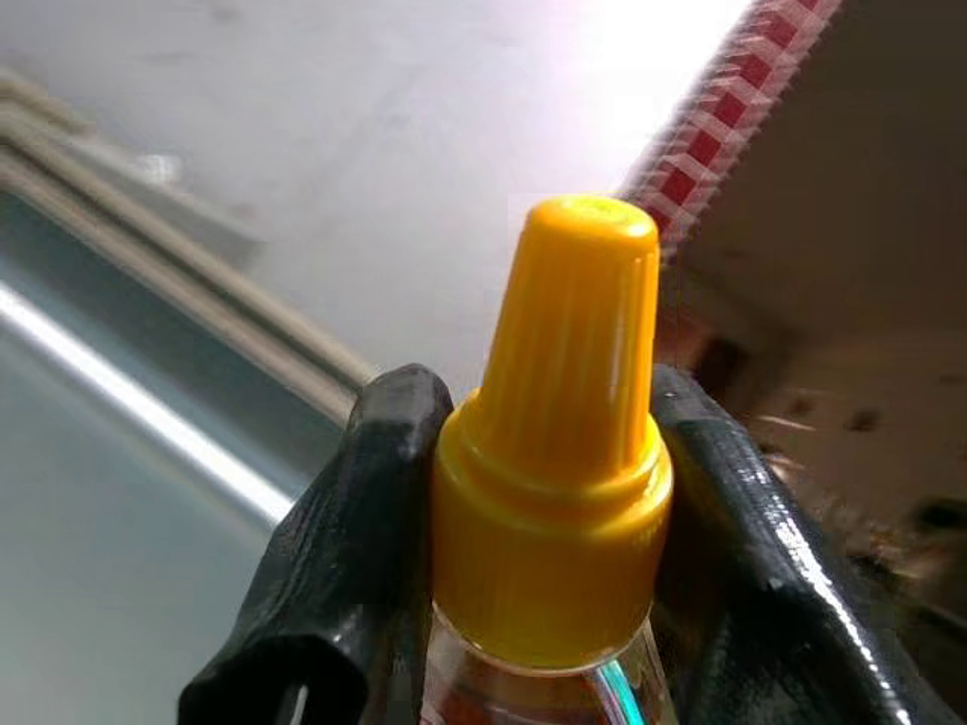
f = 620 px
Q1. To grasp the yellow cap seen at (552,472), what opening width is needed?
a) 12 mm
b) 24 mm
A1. b

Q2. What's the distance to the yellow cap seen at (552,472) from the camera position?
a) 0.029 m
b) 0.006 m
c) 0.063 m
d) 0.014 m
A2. c

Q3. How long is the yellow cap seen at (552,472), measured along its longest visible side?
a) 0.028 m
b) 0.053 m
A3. b

